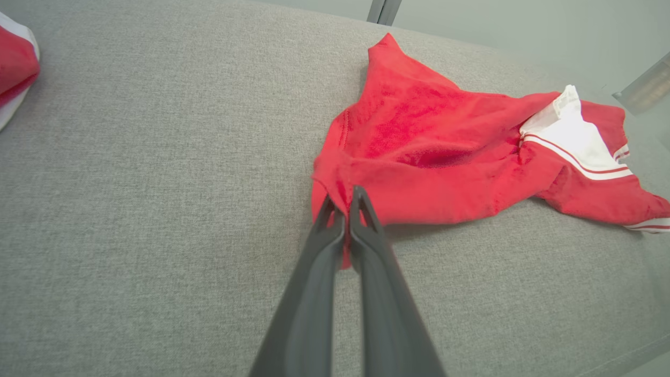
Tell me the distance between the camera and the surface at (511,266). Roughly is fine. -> 8 in.
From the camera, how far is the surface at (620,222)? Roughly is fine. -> 10 in.
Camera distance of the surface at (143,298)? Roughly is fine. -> 6 in.
